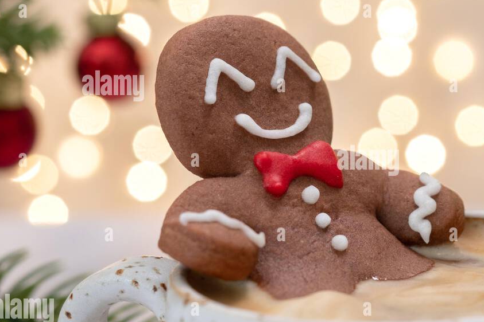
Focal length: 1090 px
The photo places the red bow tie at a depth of 24.3 centimetres.
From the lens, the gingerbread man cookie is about 24.1 centimetres away.
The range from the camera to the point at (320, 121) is 25.4 centimetres.
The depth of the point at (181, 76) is 23.5 centimetres.
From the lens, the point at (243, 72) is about 24.1 centimetres away.
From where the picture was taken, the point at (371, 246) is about 24.4 centimetres away.
